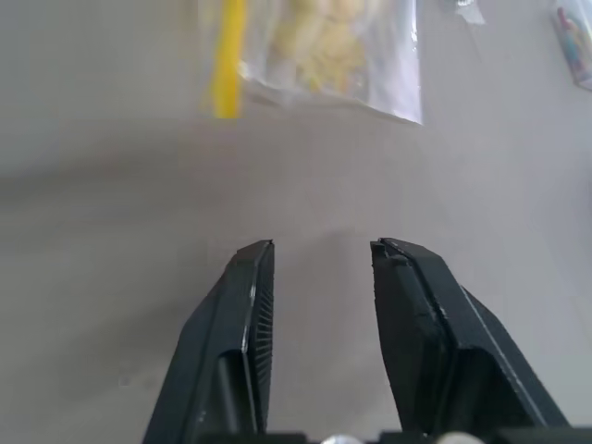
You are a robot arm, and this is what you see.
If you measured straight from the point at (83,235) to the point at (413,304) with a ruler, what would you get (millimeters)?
About 79 mm
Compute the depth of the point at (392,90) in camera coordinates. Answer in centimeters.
About 17.3 cm
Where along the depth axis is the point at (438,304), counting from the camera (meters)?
About 0.064 m
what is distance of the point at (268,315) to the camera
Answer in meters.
About 0.080 m
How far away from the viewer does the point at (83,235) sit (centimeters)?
About 9.1 cm
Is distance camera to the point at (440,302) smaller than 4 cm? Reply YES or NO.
NO
